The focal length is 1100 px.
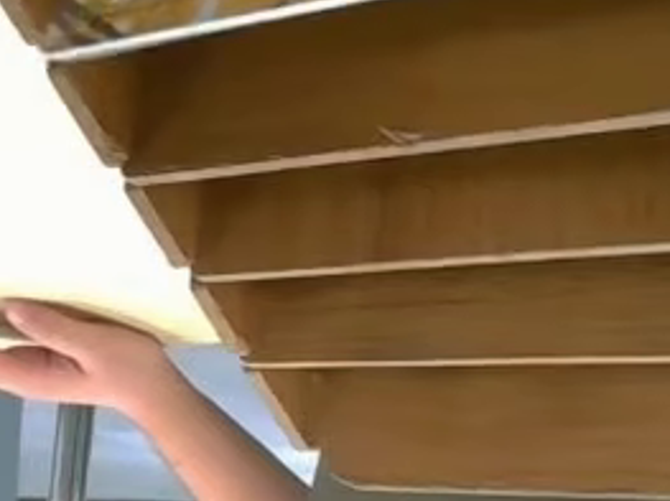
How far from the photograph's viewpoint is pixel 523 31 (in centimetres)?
16.3

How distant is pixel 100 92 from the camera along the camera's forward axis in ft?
0.563

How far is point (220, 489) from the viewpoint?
2.130 feet

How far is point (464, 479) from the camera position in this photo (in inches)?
8.48

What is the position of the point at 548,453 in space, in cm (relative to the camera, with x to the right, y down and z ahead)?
(3.9, 3.9, 21.3)

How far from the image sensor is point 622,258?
0.193 metres

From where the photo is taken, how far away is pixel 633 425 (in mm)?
209

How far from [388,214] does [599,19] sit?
0.046 meters

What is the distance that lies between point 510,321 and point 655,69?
56mm

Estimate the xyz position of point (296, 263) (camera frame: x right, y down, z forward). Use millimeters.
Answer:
(-7, 2, 190)

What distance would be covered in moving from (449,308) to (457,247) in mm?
23

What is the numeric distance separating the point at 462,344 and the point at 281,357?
0.034m

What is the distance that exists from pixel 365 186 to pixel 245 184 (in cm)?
2.2

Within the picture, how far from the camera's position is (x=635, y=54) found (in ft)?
0.510

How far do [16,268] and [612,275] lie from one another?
0.400 m

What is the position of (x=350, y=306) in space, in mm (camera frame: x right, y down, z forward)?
(2, 11, 207)

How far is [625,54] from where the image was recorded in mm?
156

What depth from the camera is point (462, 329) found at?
19.9cm
